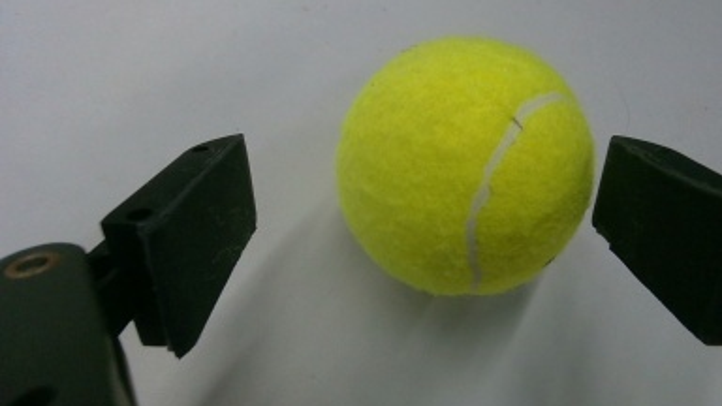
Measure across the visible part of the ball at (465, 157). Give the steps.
True size ≈ 6.0 cm
Opposite edges: (465, 38), (465, 294)
Size in the image = 294 - 38 = 256 px
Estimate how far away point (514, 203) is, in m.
0.083
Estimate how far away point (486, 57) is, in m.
0.089
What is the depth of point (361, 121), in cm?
9.4
